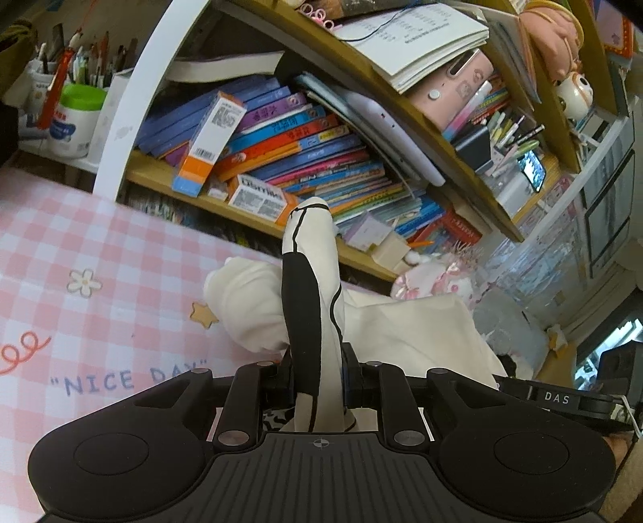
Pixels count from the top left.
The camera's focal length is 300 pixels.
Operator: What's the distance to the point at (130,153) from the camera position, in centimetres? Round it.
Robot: Roughly 31 centimetres.
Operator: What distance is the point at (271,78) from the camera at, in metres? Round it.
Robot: It's about 0.38 metres away.
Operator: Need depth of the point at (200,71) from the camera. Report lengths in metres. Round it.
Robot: That's 0.29 metres.
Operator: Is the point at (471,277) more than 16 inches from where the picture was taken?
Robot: Yes
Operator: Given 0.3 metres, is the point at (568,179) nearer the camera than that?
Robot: No
